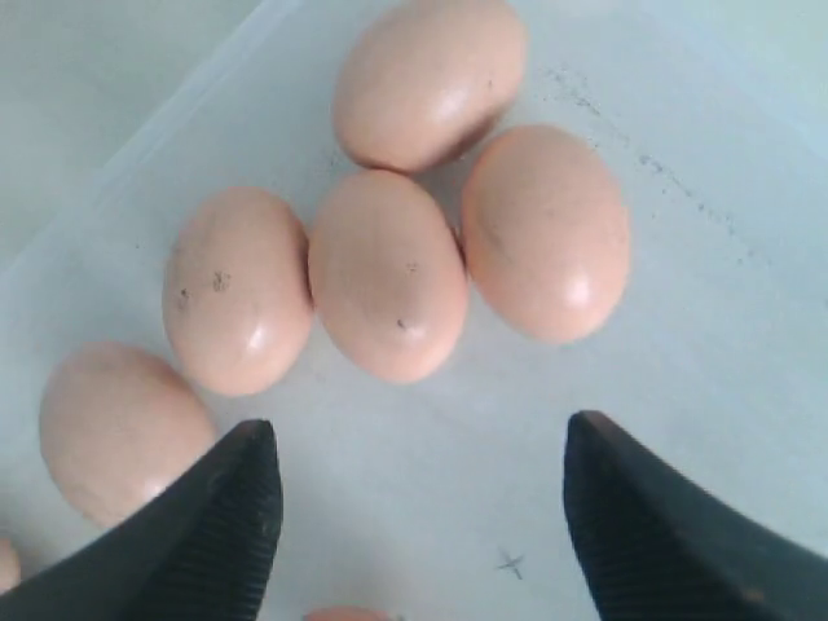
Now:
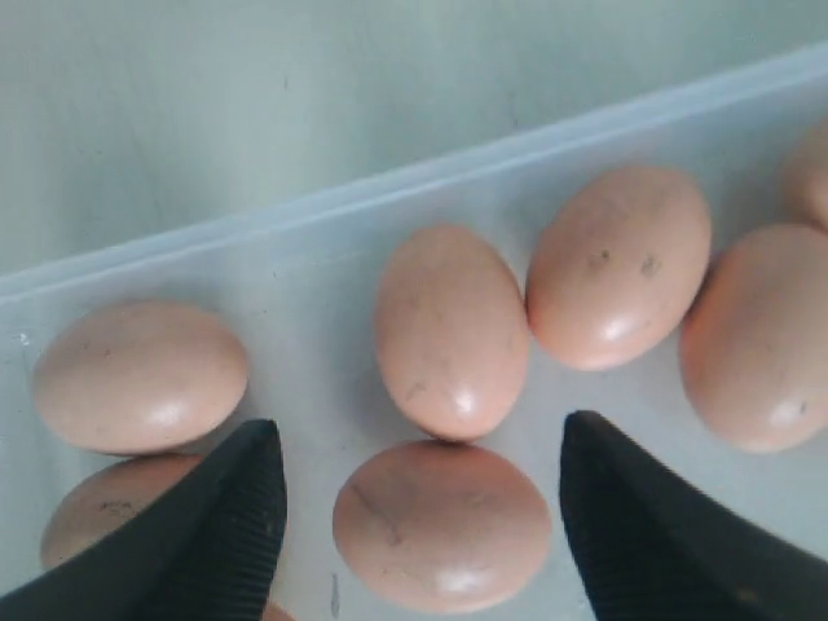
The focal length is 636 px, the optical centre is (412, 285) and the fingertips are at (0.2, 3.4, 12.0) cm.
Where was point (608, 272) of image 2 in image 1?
[193, 304]
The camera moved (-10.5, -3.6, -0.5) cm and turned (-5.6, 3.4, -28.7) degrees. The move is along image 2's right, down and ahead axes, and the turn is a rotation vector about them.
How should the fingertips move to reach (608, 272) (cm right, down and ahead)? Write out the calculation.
In image 1: (193, 304)
Lens distortion: small
Corrected for the turn = (193, 304) rotated by (5.6, -3.4, 28.7) degrees = (183, 123)
Disparity in x = 183 − 608 = -425 px
Pixels from centre = 183 − 412 = -229 px
Depth = (focal length × move right − pixels from centre × move ahead) ÷ disparity = (636 × (-10.5) − (-229) × (-0.5)) ÷ (-425) = (-6678 − 114.5) ÷ (-425) = -6792.5 ÷ (-425) = 16.0 cm
Right of the camera = (x − centre x) × depth ÷ focal length = (608 − 412) × 16.0 ÷ 636 = 4.9 cm
Down from the camera = (y − centre y) × depth ÷ focal length = (272 − 285) × 16.0 ÷ 636 = -0.3 cm
From the fingertips = (right, down, depth) − fingertips = (4.9, -0.3, 16.0) − (0.2, 3.4, 12.0) = (4.7, -3.7, 4.0) cm
Between the fingers? no
